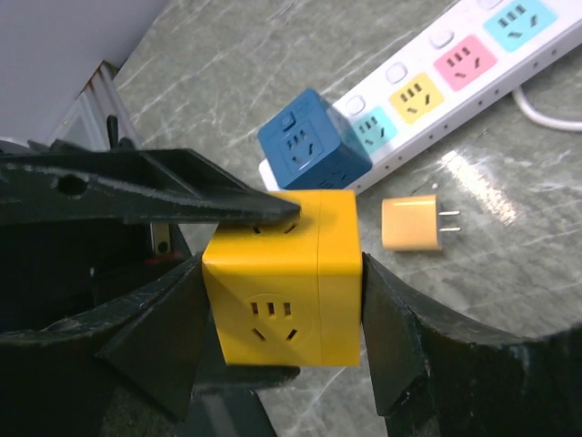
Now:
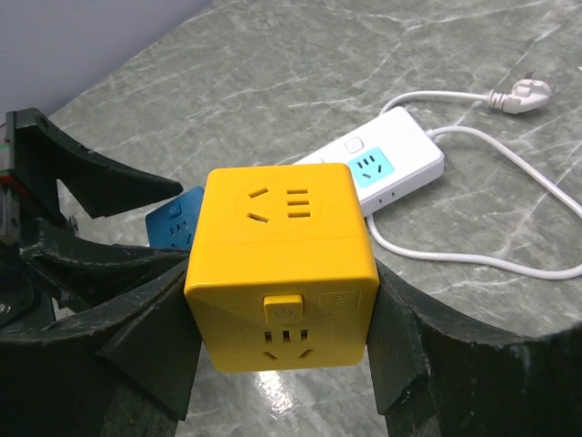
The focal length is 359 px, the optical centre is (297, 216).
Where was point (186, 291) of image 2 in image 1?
on the gripper
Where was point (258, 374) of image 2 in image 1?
hidden
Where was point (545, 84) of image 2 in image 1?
out of view
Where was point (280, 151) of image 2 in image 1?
[385, 33]
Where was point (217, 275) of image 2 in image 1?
moved
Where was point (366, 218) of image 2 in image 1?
[510, 92]
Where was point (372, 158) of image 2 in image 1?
[520, 9]
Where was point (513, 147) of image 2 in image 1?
out of view
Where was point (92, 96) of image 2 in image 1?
[164, 23]
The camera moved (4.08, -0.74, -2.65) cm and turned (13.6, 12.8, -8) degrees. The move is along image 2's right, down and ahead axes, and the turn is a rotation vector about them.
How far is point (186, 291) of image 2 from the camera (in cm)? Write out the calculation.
In image 1: it moves with the camera, so can't triangulate
Estimated depth ≈ 10.5 cm
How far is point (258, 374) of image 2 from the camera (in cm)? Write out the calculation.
In image 1: hidden, so can't triangulate
Estimated depth ≈ 31.3 cm
